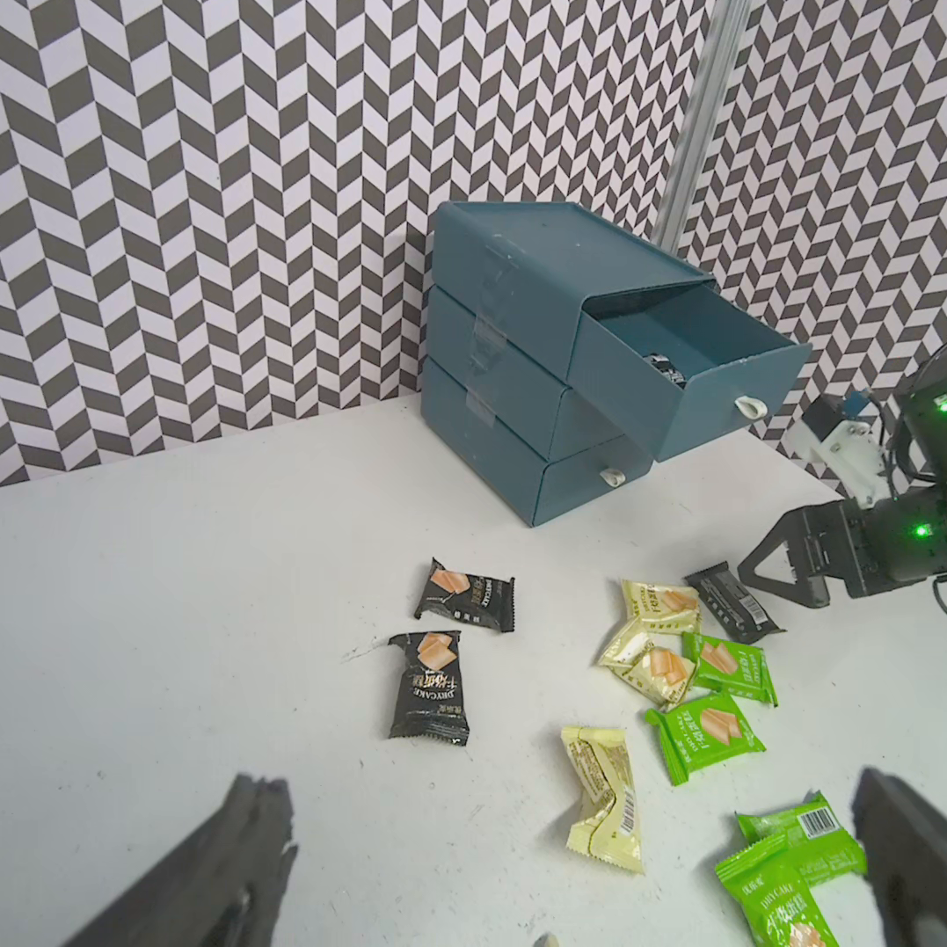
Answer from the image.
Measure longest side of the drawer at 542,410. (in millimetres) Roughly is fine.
208

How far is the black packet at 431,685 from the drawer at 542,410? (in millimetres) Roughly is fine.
229

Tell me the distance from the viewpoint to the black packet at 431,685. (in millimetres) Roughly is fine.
415

